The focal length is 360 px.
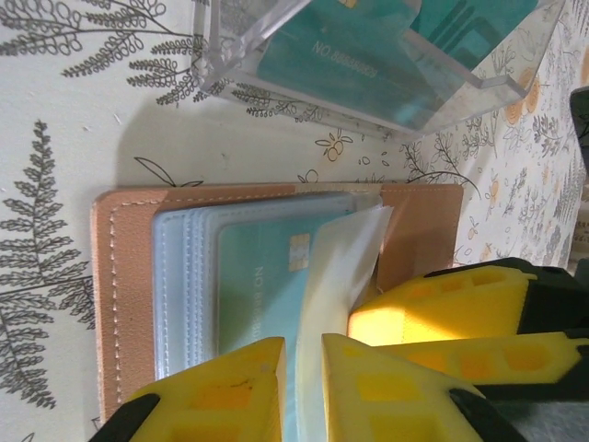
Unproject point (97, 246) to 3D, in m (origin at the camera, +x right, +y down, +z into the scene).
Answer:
(-0.042, 0.005, 0.075)

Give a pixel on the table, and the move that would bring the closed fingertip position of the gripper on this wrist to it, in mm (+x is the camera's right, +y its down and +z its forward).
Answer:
[73,121], offset (-48, -55, -21)

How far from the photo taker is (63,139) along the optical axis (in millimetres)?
72

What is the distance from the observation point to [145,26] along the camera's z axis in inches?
3.11

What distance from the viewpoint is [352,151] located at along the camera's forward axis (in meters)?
0.137

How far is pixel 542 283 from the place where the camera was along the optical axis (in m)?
0.117

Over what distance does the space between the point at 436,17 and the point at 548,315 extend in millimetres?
101

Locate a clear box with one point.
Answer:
(368, 54)

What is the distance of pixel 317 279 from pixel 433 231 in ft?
0.263

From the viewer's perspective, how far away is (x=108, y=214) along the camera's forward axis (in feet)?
0.246

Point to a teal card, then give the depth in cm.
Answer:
(262, 276), 9.8 cm

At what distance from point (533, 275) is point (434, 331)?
3.9cm

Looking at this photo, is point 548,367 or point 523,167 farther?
point 523,167

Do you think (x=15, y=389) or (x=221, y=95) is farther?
(x=221, y=95)

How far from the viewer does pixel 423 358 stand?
0.096m

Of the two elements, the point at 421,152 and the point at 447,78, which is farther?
the point at 421,152

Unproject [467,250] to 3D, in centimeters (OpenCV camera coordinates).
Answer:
(11.3, 1.9, 23.7)

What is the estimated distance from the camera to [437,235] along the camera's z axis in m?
0.171

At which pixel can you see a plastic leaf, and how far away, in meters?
(340,268), 0.122 meters

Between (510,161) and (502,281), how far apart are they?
0.591 ft

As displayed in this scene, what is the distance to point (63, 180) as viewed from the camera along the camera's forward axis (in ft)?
0.242
